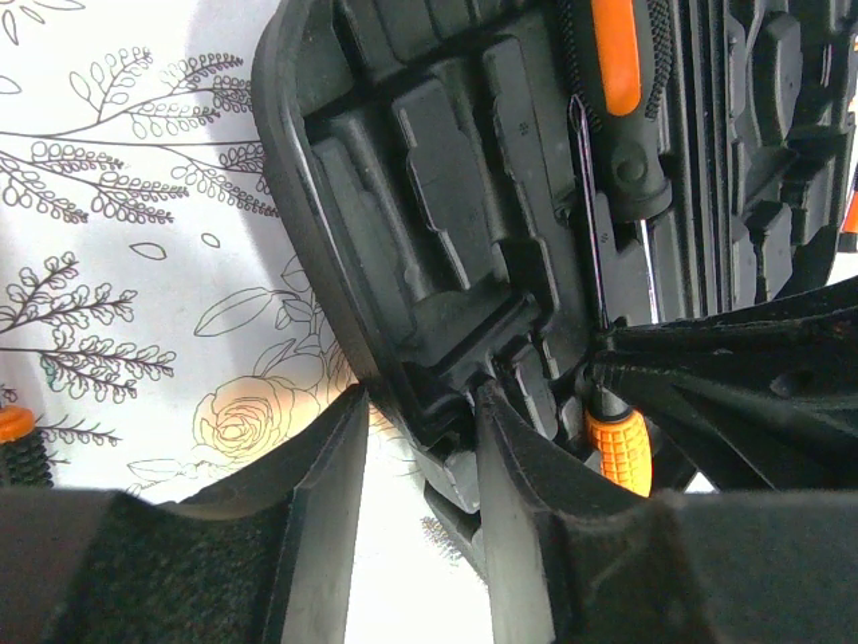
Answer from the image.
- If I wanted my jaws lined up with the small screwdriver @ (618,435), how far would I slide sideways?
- Right: 0.078 m.
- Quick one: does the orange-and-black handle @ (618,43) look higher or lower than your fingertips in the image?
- Higher.
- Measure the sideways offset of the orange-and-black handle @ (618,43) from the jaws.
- Right: 0.055 m.
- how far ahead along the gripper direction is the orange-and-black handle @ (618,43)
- 0.068 m.
